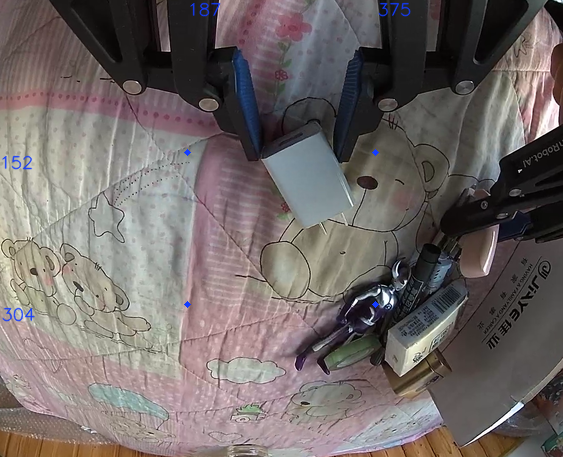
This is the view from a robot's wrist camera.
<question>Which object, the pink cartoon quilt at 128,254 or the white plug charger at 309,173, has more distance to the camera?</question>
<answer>pink cartoon quilt</answer>
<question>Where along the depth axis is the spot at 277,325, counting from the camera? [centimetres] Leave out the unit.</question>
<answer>18.1</answer>
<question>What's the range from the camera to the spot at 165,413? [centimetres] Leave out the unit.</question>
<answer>23.9</answer>
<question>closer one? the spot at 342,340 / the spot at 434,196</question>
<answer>spot at 434,196</answer>
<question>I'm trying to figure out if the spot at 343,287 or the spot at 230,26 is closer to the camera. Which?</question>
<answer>spot at 230,26</answer>
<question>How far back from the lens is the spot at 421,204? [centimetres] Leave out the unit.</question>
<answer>15.1</answer>
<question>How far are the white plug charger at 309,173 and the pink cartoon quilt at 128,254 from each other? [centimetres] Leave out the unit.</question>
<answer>11.8</answer>
